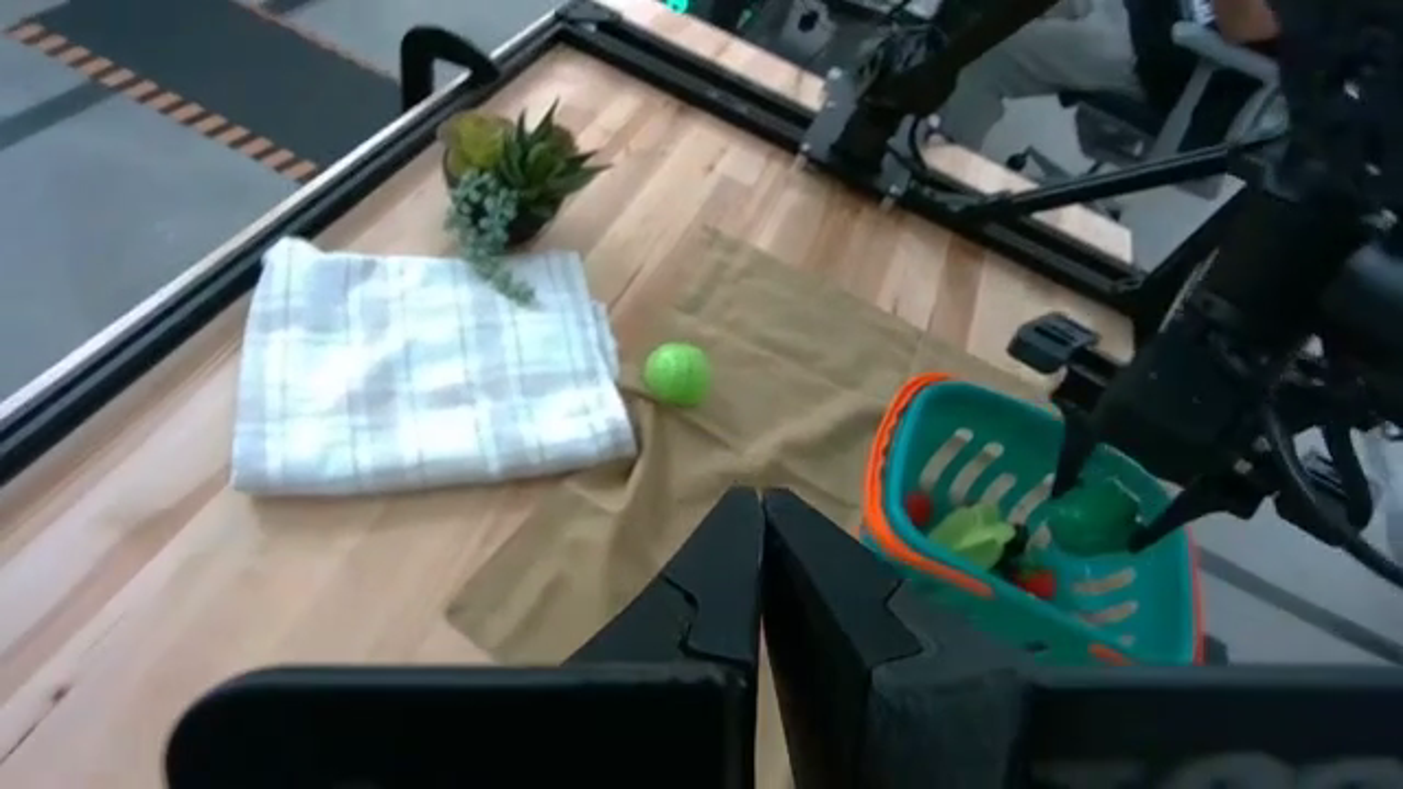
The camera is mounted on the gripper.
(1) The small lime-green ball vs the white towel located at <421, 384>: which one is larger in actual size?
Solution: white towel
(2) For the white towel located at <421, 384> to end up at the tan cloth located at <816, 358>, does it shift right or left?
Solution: right
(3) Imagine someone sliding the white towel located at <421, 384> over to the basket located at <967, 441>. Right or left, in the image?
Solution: right
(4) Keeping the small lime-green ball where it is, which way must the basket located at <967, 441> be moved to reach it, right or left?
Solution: left
